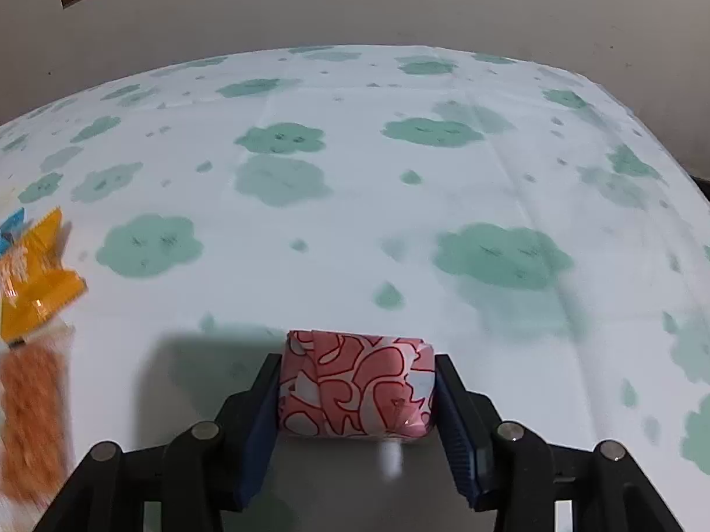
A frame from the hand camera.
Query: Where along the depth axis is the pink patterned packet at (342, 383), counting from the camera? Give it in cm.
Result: 10.0cm
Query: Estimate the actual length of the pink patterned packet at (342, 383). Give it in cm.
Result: 4.6cm
